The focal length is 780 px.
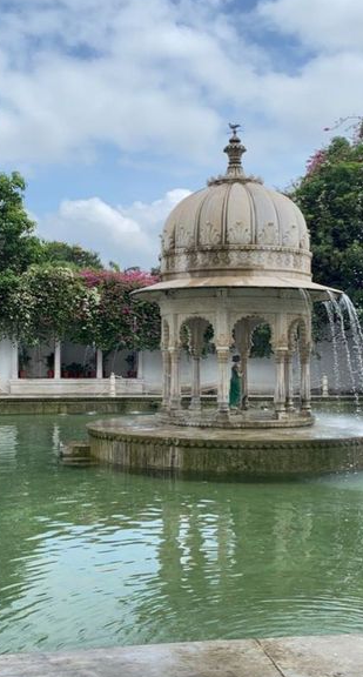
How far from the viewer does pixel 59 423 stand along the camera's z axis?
20.3 m

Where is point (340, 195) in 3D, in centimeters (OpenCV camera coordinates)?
(555, -500, 2734)

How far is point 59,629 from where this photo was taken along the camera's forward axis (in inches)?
211

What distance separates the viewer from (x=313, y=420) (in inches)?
565

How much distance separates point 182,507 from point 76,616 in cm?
399

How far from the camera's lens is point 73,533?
8.09 metres

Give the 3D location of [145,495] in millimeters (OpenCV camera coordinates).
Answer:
(-483, 2076, 10259)

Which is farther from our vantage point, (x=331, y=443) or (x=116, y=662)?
(x=331, y=443)

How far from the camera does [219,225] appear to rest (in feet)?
45.9

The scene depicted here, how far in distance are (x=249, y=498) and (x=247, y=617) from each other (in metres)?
4.53

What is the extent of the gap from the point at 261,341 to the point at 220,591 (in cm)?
2357

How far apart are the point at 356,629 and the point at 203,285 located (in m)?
8.63

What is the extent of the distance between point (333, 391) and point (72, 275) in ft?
35.6

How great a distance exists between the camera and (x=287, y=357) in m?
14.0

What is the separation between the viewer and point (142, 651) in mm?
3541

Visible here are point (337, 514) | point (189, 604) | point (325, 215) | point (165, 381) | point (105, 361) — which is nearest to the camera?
point (189, 604)

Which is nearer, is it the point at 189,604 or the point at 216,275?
the point at 189,604

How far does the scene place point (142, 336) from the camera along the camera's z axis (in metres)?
29.9

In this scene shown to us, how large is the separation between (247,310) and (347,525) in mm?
5851

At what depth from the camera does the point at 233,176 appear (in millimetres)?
14568

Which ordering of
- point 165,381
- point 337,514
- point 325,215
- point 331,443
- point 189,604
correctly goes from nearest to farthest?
point 189,604, point 337,514, point 331,443, point 165,381, point 325,215

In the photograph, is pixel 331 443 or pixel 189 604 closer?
pixel 189 604

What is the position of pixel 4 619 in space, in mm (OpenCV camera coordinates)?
(-1264, 2005, 5497)
